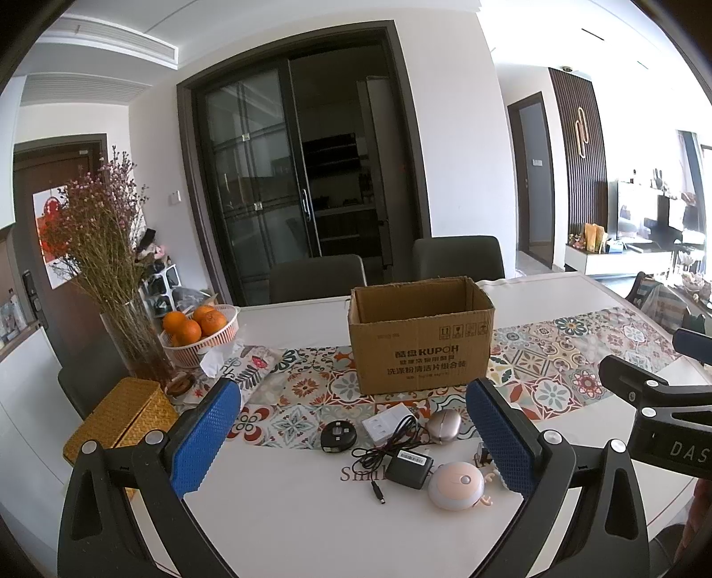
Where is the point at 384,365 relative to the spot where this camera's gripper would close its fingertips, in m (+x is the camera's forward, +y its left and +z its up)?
(0.302, -0.052, -0.067)

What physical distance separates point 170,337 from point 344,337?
502mm

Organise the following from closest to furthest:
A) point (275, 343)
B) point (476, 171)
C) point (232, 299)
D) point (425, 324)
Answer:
point (425, 324) < point (275, 343) < point (476, 171) < point (232, 299)

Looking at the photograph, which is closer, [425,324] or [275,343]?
[425,324]

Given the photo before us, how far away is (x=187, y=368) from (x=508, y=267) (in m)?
1.855

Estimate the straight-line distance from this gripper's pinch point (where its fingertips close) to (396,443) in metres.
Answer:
0.269

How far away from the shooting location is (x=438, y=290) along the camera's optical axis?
519mm

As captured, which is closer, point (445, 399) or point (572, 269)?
point (445, 399)

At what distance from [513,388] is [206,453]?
1.588 feet

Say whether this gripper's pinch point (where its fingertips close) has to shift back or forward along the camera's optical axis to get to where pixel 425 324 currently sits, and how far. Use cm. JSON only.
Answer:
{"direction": "forward", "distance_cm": 26.2}

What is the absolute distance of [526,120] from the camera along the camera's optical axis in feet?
8.213

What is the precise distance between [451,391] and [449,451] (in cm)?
12.8

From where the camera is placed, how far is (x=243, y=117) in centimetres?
143.9

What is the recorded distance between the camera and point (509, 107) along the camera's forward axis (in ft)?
8.398

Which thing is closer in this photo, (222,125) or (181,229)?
(222,125)

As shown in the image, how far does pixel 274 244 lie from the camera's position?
182.5 centimetres

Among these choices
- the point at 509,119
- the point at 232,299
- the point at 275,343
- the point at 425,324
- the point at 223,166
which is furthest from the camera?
the point at 509,119

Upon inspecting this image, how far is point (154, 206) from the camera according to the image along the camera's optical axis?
5.272 ft

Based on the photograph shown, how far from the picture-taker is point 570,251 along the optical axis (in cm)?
209.2

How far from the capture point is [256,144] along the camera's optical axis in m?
1.524

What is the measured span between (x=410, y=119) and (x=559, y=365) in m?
1.473

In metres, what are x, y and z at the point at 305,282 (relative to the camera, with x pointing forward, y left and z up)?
(0.964, 0.170, 0.069)

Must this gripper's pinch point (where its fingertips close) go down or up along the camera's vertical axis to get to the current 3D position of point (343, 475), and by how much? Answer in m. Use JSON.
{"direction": "down", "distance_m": 0.206}

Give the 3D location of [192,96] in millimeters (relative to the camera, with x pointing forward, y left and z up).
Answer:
(1316, 1176, 1516)

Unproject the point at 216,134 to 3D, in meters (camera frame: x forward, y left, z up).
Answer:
(1.487, 0.964, 1.180)

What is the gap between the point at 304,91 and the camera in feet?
7.899

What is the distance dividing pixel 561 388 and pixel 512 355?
0.450ft
